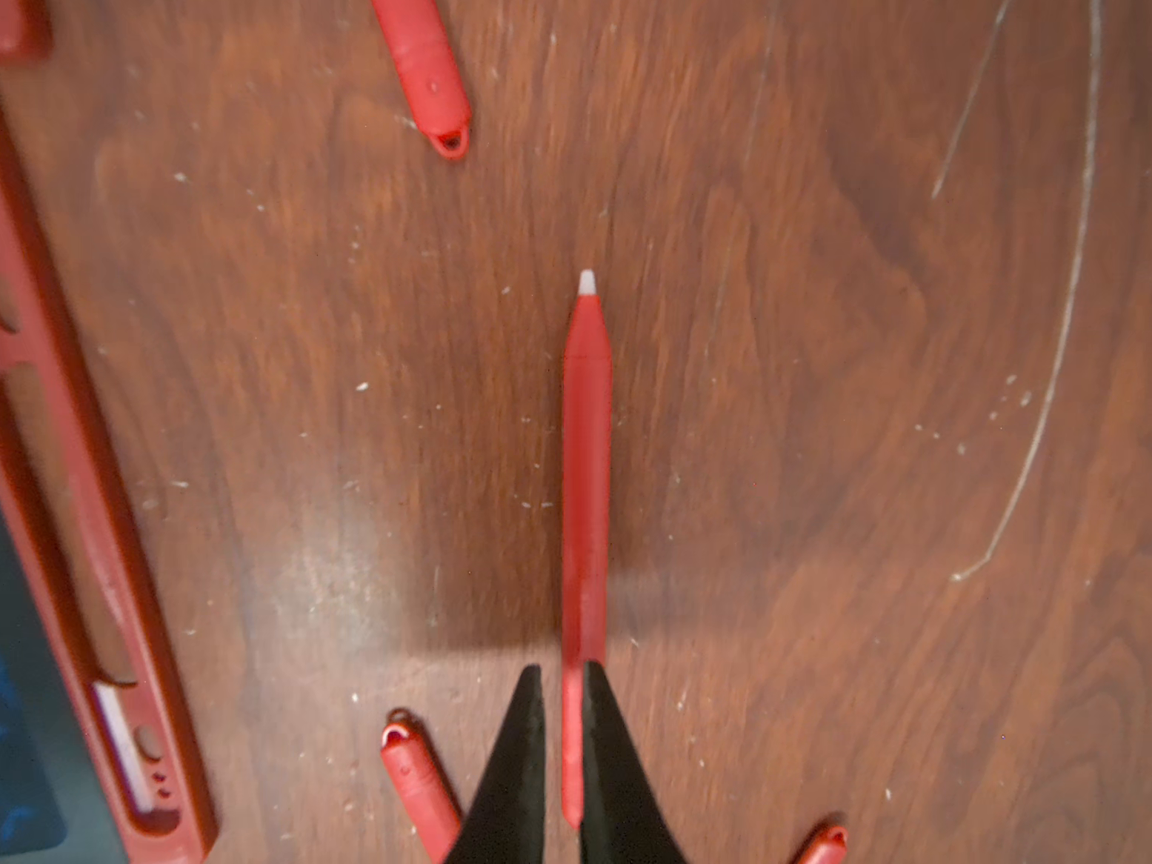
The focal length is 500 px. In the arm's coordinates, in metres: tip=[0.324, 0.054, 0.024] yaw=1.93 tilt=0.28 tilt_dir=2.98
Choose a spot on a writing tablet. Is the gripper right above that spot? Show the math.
Writing tablet: at (32, 453)
Spot straight below the gripper: (565, 654)
Offset right in the picture ≈ -0.093 m
Offset up in the picture ≈ 0.046 m
Picture right, in the arm's axes = (cos(yaw), sin(yaw)) = (cos(1.93), sin(1.93)) = (-0.352, 0.936)
Picture up, in the arm's axes = (-sin(yaw), cos(yaw)) = (-0.936, -0.352)
Move = offset right × picture right + offset up × picture up = -0.093 × (-0.352, 0.936) + 0.046 × (-0.936, -0.352) = (-0.010, -0.103) m
New position = tip + move = (0.324, 0.054) + (-0.010, -0.103) = (0.314, -0.049) m
Length of the move = √((-0.010)² + (-0.103)²) = 0.103 m
Lined up (within 0.02 m)? 0.103 ≥ 0.02, so no
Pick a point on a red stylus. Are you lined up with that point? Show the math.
Red stylus: at (586, 453)
Spot straight below the gripper: (565, 654)
Offset right in the picture ≈ 0.003 m
Offset up in the picture ≈ 0.044 m
Picture right, in the arm's axes = (cos(yaw), sin(yaw)) = (cos(1.93), sin(1.93)) = (-0.352, 0.936)
Picture up, in the arm's axes = (-sin(yaw), cos(yaw)) = (-0.936, -0.352)
Move = offset right × picture right + offset up × picture up = 0.003 × (-0.352, 0.936) + 0.044 × (-0.936, -0.352) = (-0.042, -0.013) m
New position = tip + move = (0.324, 0.054) + (-0.042, -0.013) = (0.282, 0.041) m
Length of the move = √((-0.042)² + (-0.013)²) = 0.044 m
Lined up (within 0.02 m)? 0.044 ≥ 0.02, so no
